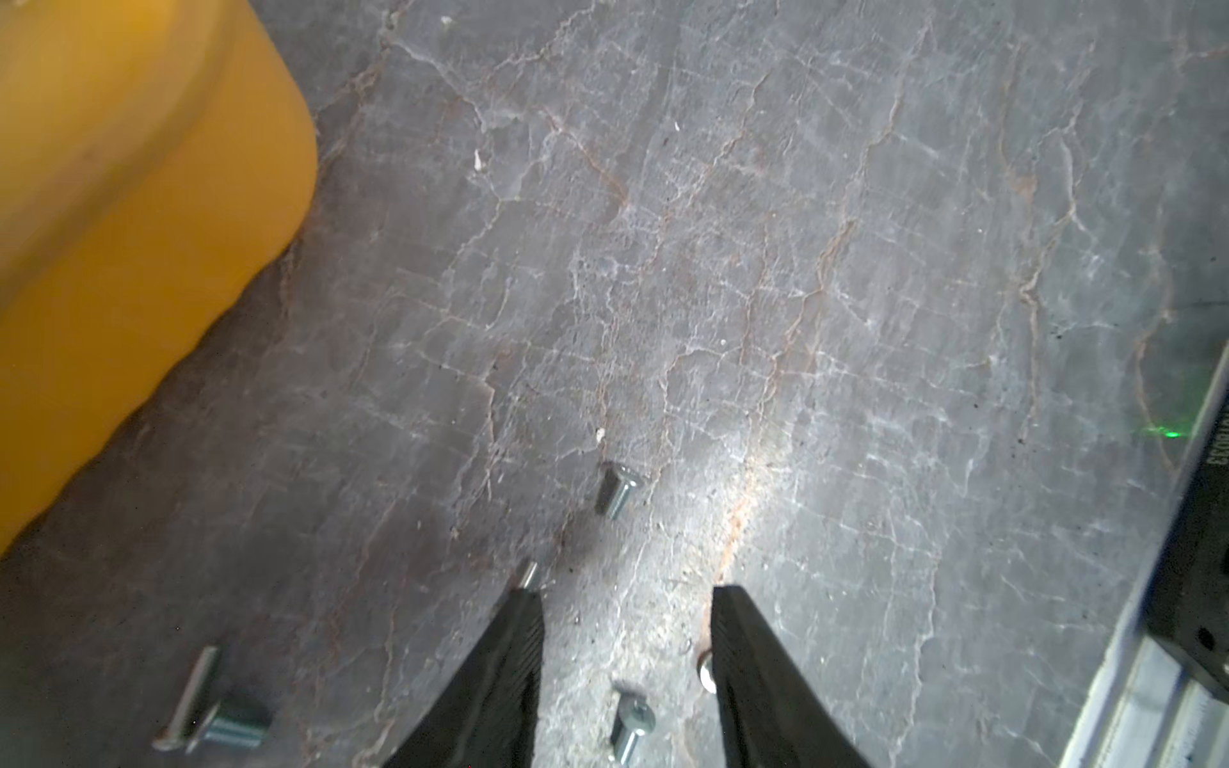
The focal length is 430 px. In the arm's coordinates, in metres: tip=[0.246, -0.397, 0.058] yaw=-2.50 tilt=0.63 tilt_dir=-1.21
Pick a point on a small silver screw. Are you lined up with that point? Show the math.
Small silver screw: at (634, 718)
Going straight down, the gripper lands at: (593, 560)
Offset right in the picture ≈ 0.013 m
Offset up in the picture ≈ -0.043 m
Picture right, in the arm's axes = (cos(yaw), sin(yaw)) = (cos(-2.50), sin(-2.50)) = (-0.801, -0.598)
Picture up, in the arm's axes = (-sin(yaw), cos(yaw)) = (0.598, -0.801)
Move = offset right × picture right + offset up × picture up = 0.013 × (-0.801, -0.598) + (-0.043) × (0.598, -0.801) = (-0.036, 0.027) m
Goal = tip + move = (0.246, -0.397) + (-0.036, 0.027) = (0.210, -0.370) m
Length of the move = √((-0.036)² + 0.027²) = 0.045 m
Lined up (within 0.02 m)? 0.045 ≥ 0.02, so no
